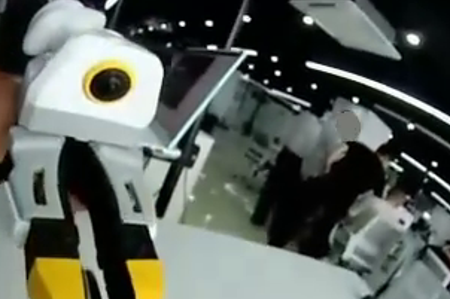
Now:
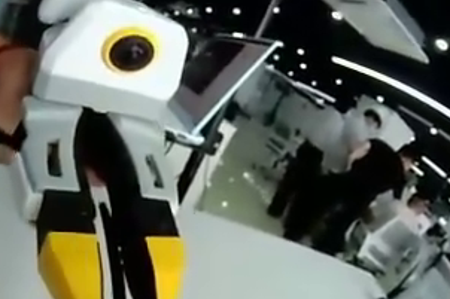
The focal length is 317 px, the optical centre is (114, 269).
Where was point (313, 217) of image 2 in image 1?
[297, 223]
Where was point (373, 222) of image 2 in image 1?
[355, 222]
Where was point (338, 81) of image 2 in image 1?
[314, 85]
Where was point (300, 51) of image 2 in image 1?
[273, 58]
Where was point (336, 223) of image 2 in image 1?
[319, 227]
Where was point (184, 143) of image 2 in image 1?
[161, 158]
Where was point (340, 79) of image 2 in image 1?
[315, 83]
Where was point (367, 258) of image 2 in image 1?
[352, 258]
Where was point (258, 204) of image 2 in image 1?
[241, 214]
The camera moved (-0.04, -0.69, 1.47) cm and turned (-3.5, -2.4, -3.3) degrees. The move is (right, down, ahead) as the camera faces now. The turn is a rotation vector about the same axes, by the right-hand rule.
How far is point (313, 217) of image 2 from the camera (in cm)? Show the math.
In image 1: (297, 223)
Lens distortion: too large to triangulate
Depth by eye ≈ 247.3 cm
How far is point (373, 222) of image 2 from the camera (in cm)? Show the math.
In image 1: (355, 222)
Lens distortion: too large to triangulate
Depth by eye ≈ 203.0 cm
